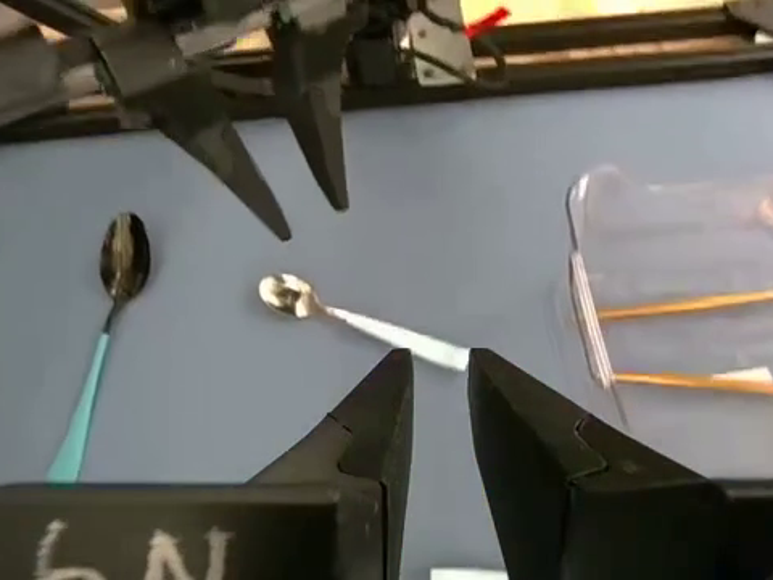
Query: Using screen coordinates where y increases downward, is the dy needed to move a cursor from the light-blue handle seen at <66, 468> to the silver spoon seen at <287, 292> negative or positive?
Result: negative
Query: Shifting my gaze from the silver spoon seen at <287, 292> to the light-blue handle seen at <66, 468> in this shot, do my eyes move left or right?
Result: left
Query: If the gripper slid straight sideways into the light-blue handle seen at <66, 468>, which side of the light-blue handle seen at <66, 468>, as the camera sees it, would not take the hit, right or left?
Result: left
